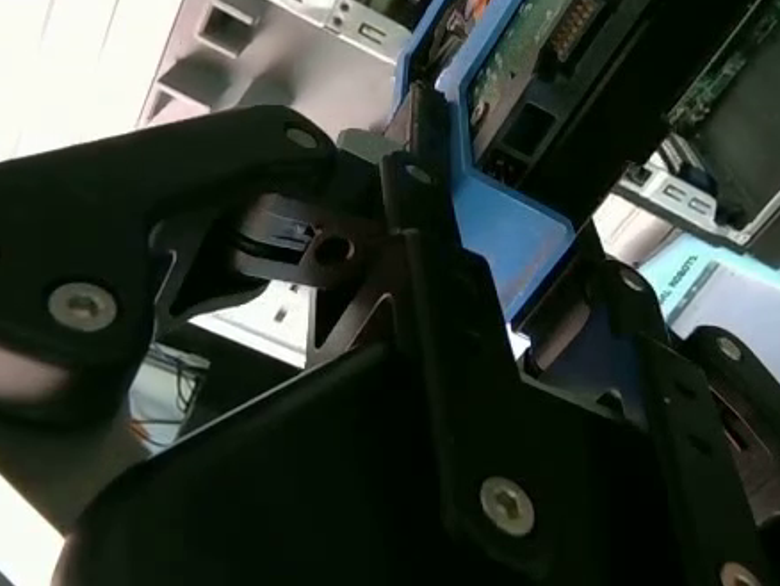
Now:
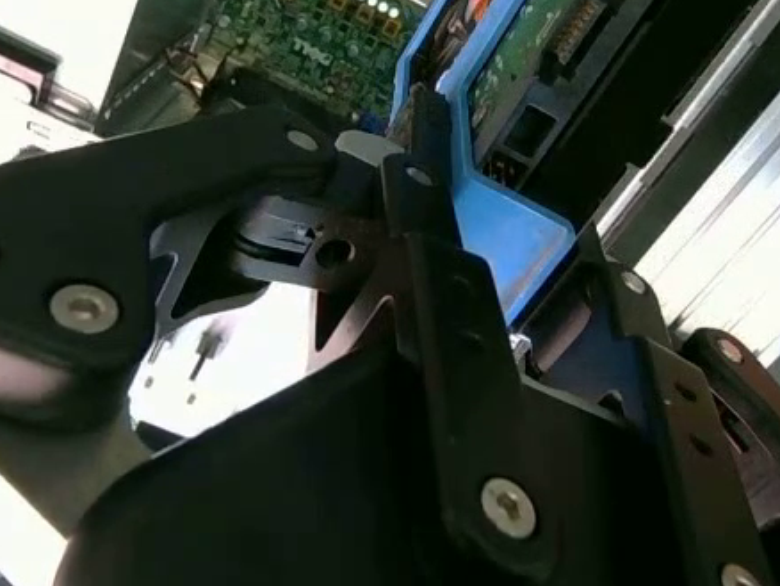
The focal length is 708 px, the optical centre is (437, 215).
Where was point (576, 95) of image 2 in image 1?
moved
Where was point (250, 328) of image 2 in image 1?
hidden
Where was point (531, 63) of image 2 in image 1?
moved
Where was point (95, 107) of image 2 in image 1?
out of view
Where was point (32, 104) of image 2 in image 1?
out of view
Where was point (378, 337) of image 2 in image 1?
on the gripper
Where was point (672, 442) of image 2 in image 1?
on the gripper
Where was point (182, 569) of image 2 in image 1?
on the gripper
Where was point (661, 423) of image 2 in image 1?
on the gripper
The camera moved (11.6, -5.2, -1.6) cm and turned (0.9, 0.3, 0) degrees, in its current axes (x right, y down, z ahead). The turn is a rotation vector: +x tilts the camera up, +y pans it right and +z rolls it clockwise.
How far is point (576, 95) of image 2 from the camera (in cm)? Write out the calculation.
Same point in image 1: it moved, so can't triangulate
Depth ≈ 13.1 cm
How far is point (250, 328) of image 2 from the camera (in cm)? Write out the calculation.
Same point in image 1: hidden, so can't triangulate
Depth ≈ 58.7 cm
